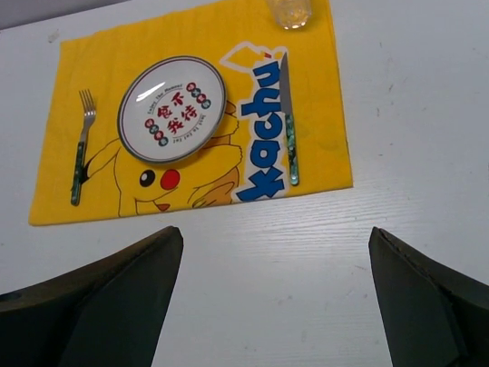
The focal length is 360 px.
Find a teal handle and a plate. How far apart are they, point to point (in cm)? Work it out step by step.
Teal handle: pixel (76, 187), depth ≈ 61.0 cm
Plate: pixel (171, 110), depth ≈ 60.5 cm
Gap in the image plane ≈ 21.3 cm
Depth gap = 61.0 − 60.5 = 0.5 cm
Total distance = √(gap in the image plane² + depth gap²) = √(21.3² + 0.5²) = 21.3 cm
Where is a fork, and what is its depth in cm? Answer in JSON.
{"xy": [86, 98], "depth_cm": 66.2}
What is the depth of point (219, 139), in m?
0.57
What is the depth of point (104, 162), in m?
0.61
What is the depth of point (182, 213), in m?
0.55
